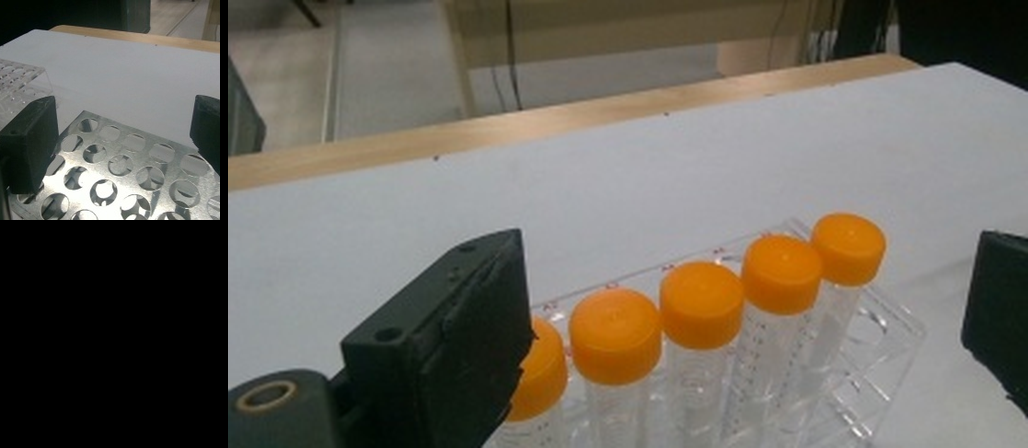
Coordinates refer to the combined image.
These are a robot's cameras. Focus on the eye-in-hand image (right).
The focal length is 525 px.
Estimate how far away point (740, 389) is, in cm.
16.2
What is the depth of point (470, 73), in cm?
150.9
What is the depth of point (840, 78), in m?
0.644
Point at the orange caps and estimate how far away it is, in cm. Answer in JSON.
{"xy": [703, 305], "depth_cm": 12.3}
